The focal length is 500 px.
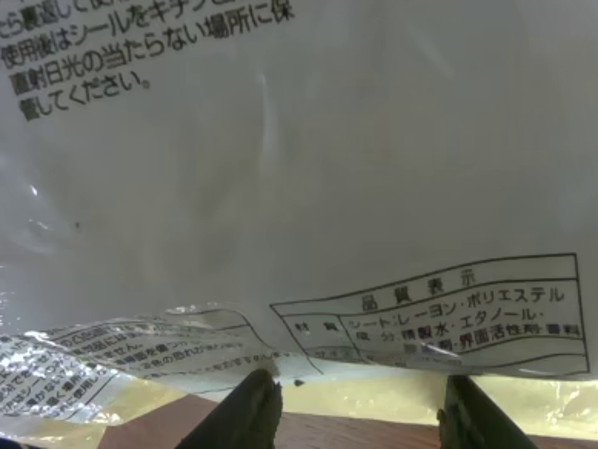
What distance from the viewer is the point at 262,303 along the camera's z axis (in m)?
0.079

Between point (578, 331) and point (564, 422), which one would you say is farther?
point (564, 422)

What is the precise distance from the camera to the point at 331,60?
61 millimetres

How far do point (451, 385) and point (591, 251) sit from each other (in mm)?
35

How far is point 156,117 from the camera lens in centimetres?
7.0

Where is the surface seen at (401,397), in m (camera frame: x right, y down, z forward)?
(0.023, 0.038, 0.107)

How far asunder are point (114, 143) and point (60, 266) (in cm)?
2.5

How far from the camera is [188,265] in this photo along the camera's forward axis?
7.9cm

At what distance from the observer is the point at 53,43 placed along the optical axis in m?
0.068

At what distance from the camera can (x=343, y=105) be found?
0.205ft

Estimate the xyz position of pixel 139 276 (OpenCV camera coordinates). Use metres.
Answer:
(-0.025, 0.008, 0.083)

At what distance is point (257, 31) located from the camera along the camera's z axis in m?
0.062

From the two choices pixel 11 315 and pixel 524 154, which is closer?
pixel 524 154

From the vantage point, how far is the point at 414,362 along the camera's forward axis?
0.269 feet

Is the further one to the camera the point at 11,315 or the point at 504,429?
the point at 11,315

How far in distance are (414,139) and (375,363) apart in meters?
0.042

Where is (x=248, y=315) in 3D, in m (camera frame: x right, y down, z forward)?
(-0.008, 0.015, 0.082)

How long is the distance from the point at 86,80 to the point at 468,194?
5.3 cm

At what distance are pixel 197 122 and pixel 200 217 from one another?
14 millimetres

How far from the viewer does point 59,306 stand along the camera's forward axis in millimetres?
91

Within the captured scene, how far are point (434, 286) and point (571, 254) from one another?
19mm
